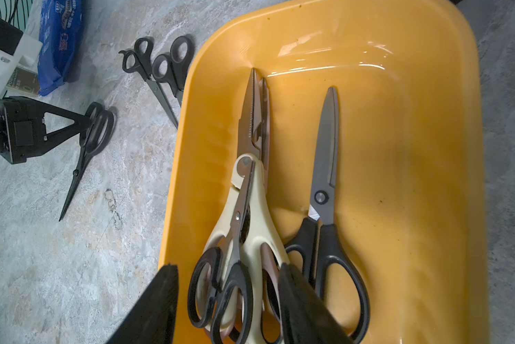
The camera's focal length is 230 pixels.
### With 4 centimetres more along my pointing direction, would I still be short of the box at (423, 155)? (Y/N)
Y

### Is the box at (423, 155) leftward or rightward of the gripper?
right

